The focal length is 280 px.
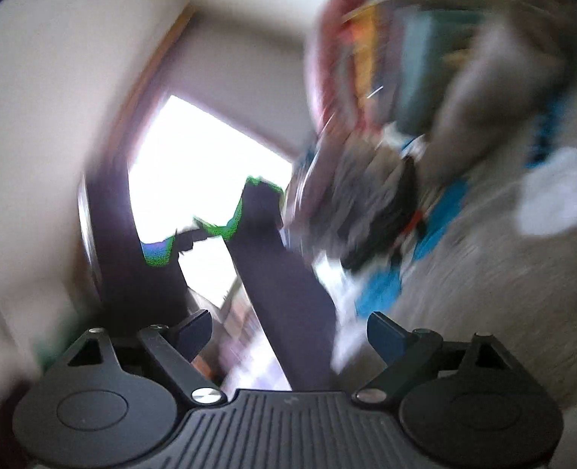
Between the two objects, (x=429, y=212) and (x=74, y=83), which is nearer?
(x=429, y=212)

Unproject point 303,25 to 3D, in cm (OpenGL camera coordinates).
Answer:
(9.2, 128.5, -136.7)

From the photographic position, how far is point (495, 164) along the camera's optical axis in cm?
18.2

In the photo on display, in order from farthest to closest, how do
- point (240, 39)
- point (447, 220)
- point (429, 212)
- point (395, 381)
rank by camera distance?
point (240, 39)
point (429, 212)
point (447, 220)
point (395, 381)

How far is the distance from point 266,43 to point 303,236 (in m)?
1.893

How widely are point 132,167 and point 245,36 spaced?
1.457 m

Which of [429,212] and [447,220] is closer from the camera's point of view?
[447,220]

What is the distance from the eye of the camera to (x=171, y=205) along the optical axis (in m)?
2.147

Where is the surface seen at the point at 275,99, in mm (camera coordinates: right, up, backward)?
(-94, 946, -1798)

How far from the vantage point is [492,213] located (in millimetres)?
158

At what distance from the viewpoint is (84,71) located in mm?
1290

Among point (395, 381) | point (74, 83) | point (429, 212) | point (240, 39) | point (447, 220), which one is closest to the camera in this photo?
point (395, 381)

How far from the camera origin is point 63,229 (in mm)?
1811

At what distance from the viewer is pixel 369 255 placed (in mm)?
438

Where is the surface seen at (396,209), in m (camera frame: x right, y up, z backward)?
(0.151, 0.036, -0.372)

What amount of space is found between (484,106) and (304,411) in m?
0.254

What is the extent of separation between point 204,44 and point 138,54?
1.768 feet

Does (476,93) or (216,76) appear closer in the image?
(476,93)

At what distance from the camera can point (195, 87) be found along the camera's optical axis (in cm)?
187.4

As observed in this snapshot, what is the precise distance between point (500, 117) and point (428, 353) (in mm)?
222

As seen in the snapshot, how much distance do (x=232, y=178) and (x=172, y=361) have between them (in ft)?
6.812

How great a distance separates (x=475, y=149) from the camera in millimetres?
218

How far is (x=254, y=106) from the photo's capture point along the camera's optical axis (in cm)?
183.1
